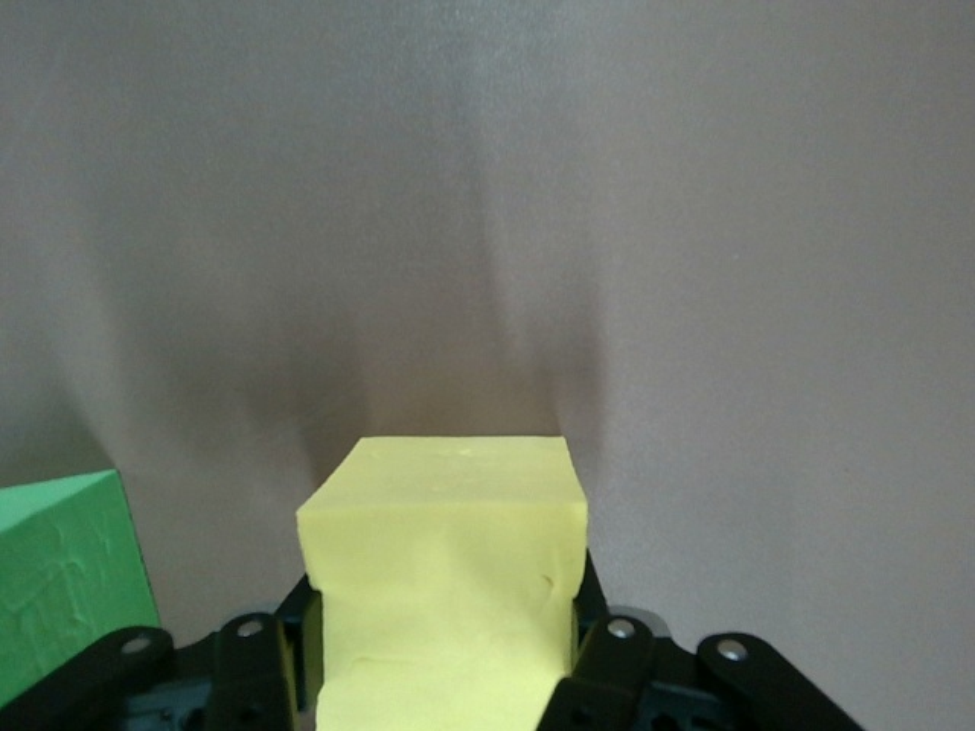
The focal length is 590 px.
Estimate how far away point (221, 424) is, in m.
0.176
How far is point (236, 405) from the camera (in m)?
0.175
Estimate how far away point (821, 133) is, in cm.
16.8
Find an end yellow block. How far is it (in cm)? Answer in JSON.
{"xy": [445, 541], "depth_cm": 12.3}
